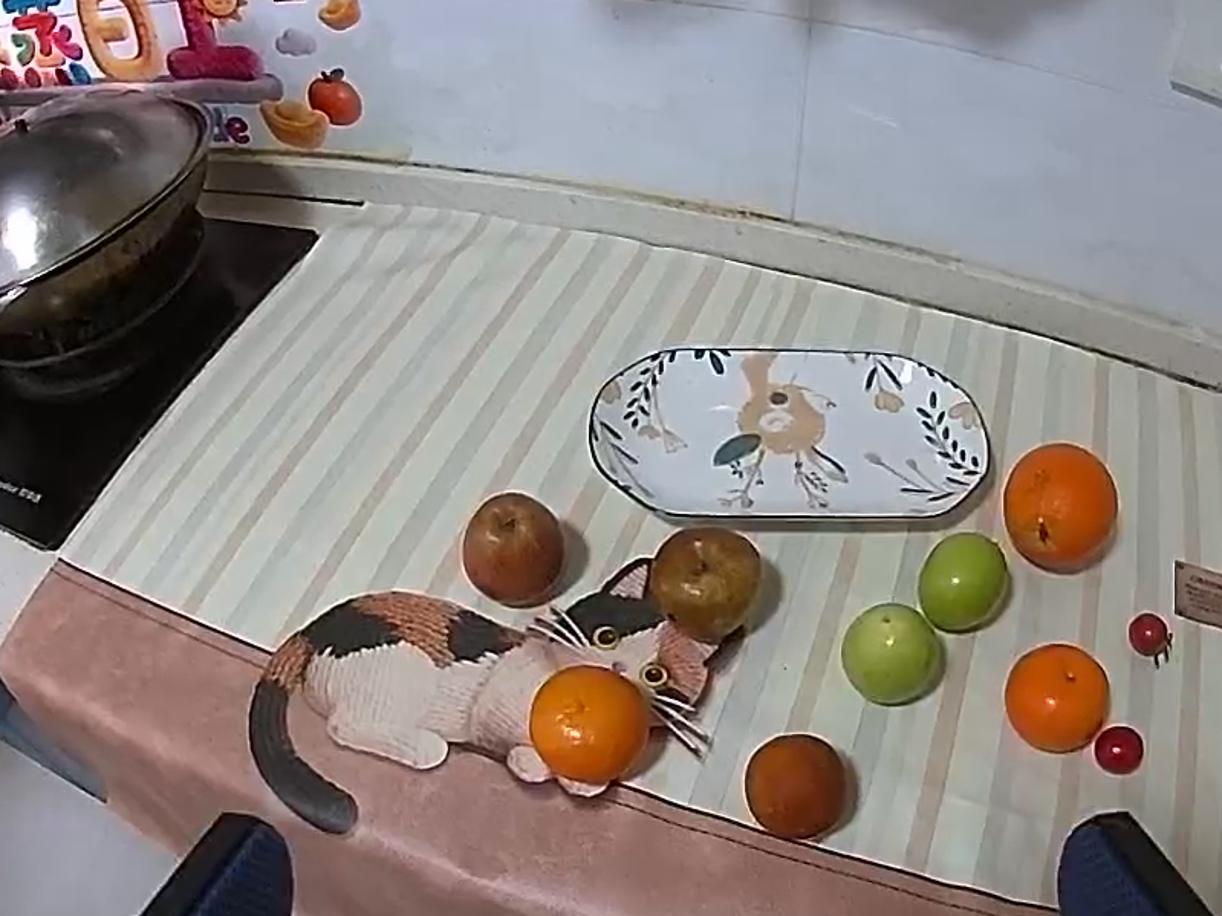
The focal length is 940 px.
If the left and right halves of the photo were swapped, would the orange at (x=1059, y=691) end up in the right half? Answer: no
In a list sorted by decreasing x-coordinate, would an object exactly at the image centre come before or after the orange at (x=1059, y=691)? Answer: after
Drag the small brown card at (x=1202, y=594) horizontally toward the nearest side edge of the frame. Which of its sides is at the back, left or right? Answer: left
